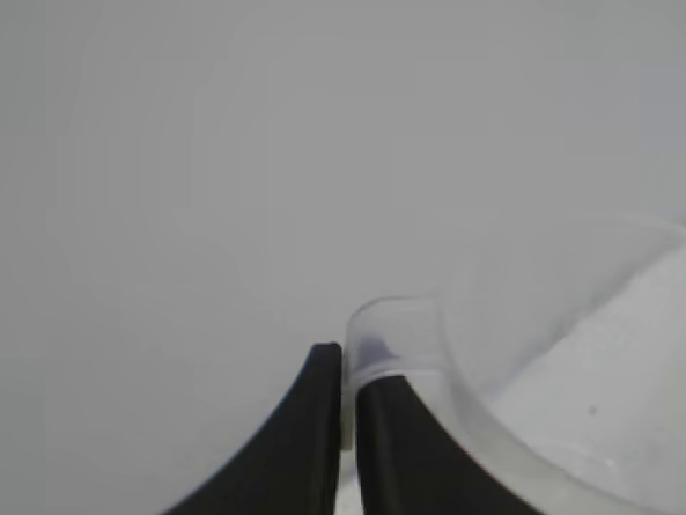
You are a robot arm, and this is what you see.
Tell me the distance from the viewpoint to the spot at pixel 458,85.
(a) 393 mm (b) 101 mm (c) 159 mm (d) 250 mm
(a)

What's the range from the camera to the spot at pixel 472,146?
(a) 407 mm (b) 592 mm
(a)

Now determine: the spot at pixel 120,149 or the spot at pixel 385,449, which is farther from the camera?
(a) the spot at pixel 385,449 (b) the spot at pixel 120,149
(b)

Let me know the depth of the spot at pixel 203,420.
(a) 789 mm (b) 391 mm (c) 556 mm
(b)

